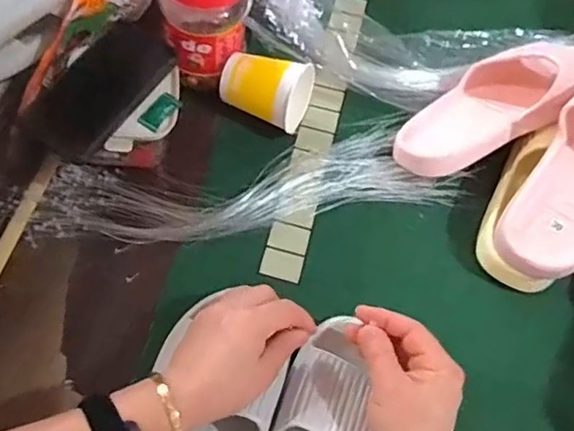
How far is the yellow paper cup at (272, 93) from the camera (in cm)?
59.0
